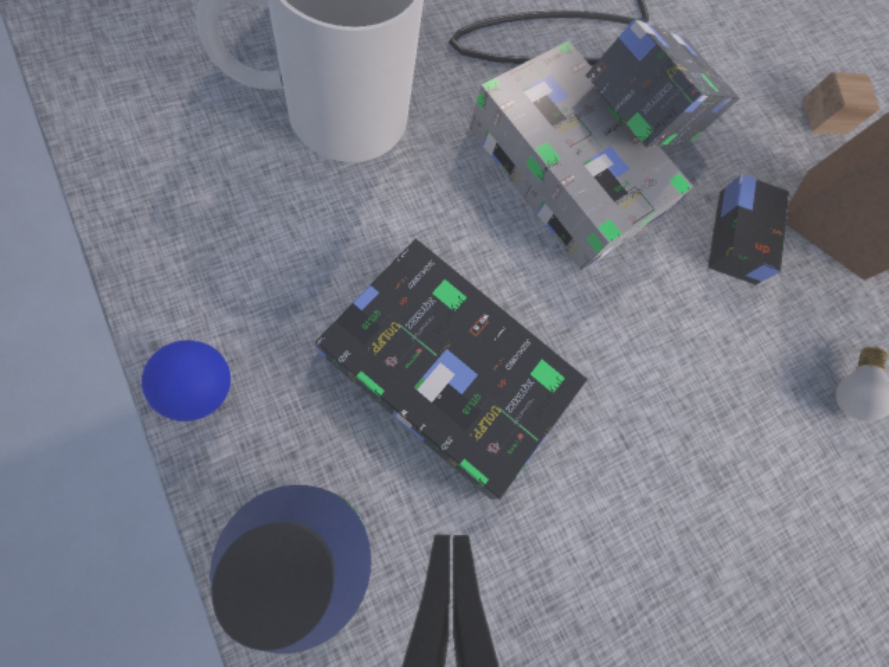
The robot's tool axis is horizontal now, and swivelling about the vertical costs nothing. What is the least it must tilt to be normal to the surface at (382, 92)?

0°

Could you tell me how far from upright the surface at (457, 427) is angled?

90°

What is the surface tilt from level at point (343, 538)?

66°

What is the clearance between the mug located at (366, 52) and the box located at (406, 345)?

6.8 cm

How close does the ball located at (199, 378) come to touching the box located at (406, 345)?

4.4 cm

